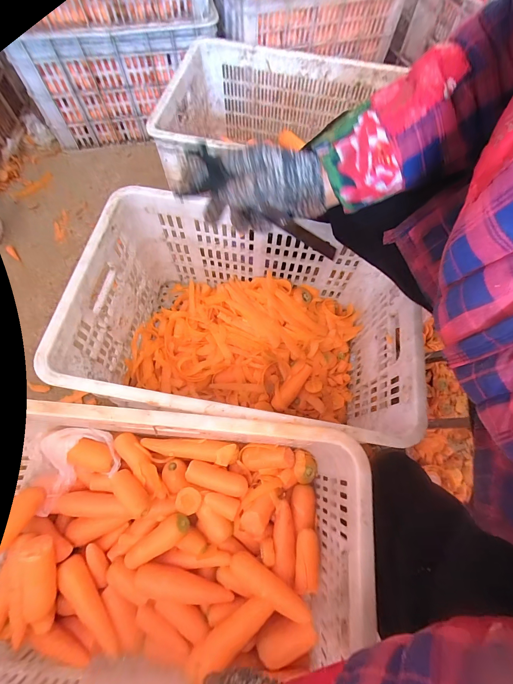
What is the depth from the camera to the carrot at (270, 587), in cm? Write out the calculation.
Edges: (231, 557), (309, 621)
Actual size across the view ≈ 14.7 cm
Size in the image = √((309 − 231)² + (621 − 557)²) = 101 px
Focal length ≈ 290 px
Depth = focal length × actual size / size in the image = 290 × 14.7 / 101 = 42.2 cm
